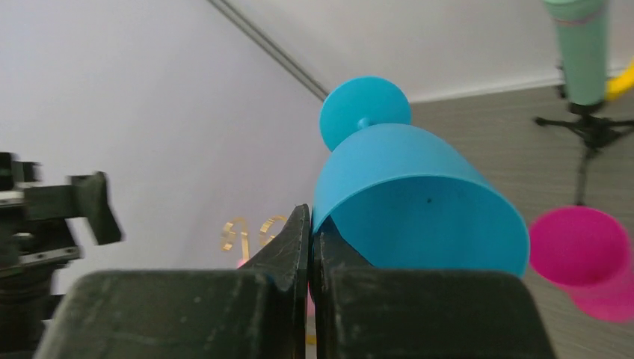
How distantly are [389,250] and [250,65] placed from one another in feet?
2.572

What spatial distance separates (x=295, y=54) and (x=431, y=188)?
799 mm

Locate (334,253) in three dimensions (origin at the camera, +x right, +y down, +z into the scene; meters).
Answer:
(0.004, 0.021, 0.092)

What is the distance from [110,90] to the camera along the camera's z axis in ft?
2.156

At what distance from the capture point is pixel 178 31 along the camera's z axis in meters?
0.728

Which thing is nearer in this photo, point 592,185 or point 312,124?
point 592,185

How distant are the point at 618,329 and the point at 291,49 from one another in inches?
32.94

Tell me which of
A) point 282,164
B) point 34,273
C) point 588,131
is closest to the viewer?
point 34,273

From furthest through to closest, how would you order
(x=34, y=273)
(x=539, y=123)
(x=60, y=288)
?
1. (x=60, y=288)
2. (x=539, y=123)
3. (x=34, y=273)

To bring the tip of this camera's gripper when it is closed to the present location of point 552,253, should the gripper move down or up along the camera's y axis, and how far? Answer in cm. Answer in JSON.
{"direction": "down", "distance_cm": 6.0}

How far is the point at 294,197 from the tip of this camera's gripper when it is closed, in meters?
0.815

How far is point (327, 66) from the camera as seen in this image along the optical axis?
86.6cm

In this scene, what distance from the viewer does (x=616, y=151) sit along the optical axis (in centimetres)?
46.8

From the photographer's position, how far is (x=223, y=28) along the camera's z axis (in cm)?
79.2

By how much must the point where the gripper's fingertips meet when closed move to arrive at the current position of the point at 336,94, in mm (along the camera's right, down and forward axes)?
(17, -84, 105)

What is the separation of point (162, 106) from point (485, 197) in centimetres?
74.1

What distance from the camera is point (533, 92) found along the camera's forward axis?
605 millimetres

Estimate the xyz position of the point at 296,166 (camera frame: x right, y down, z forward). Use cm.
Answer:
(-6.6, -4.2, 95.6)

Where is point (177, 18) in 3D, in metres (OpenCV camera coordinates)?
(-0.319, -0.366, 0.724)

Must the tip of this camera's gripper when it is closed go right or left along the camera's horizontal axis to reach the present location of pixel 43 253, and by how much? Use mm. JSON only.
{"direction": "left", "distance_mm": 238}

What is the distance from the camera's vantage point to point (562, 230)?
34.0cm

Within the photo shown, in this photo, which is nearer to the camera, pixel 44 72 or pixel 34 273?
pixel 34 273

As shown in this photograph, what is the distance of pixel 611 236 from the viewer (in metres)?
0.317

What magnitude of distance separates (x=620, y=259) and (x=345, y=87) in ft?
1.008

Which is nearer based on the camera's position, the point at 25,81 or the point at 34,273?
the point at 34,273

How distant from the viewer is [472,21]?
1.852 ft

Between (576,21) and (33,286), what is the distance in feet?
1.678
